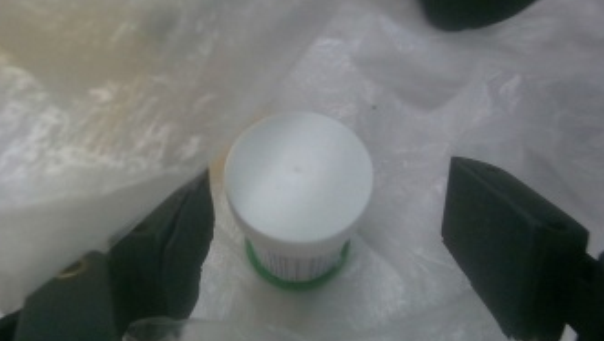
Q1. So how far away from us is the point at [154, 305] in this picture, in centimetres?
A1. 7 centimetres

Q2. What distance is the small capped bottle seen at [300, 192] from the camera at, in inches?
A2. 4 inches

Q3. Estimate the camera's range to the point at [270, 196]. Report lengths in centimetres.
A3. 11 centimetres

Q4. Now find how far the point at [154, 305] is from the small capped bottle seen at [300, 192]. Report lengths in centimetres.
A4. 5 centimetres

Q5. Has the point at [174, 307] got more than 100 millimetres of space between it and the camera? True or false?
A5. False

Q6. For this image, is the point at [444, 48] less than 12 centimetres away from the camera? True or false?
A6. False

